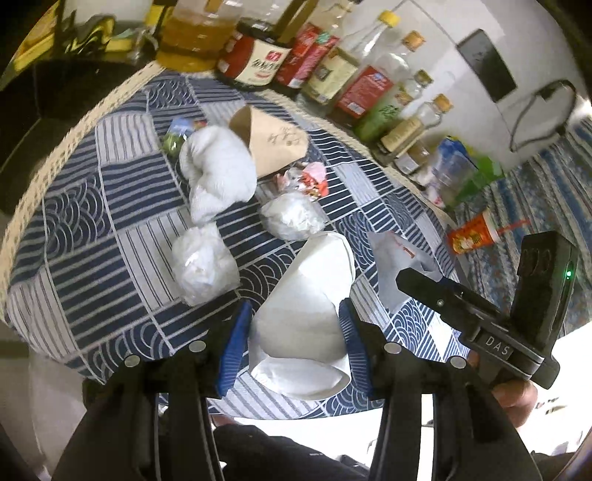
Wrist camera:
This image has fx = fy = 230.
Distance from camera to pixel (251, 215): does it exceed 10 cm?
Yes
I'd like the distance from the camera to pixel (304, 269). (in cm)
11.8 cm
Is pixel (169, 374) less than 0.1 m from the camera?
Yes
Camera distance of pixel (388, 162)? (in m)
0.410 m
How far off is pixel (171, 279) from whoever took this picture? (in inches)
6.3 in
